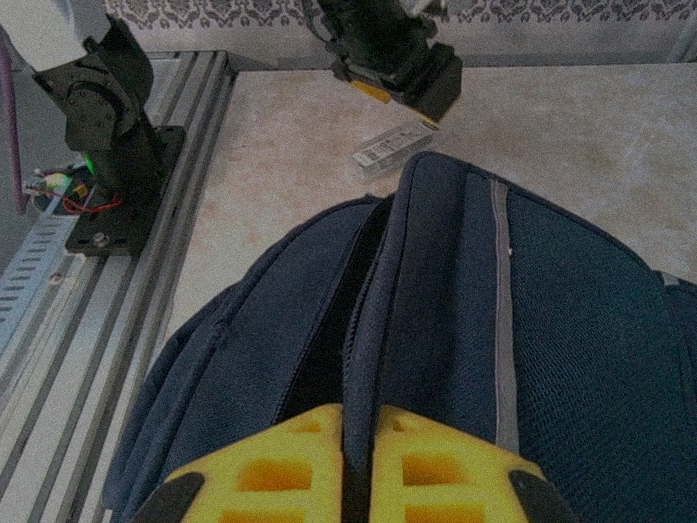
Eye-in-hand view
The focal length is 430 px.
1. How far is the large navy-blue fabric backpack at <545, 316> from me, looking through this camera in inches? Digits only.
6.1
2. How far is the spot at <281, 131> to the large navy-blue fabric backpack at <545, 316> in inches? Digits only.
17.1
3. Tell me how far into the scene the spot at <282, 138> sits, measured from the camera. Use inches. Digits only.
20.1
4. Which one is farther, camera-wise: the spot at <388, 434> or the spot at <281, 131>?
spot at <281, 131>
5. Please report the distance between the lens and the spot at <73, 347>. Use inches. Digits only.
13.2
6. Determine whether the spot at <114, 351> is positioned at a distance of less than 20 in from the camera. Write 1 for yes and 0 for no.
1
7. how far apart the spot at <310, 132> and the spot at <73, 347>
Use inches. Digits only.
13.3
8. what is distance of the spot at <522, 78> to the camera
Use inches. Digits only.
23.4
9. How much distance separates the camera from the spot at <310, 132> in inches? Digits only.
20.4
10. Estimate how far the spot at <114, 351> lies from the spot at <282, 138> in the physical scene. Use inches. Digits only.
11.8
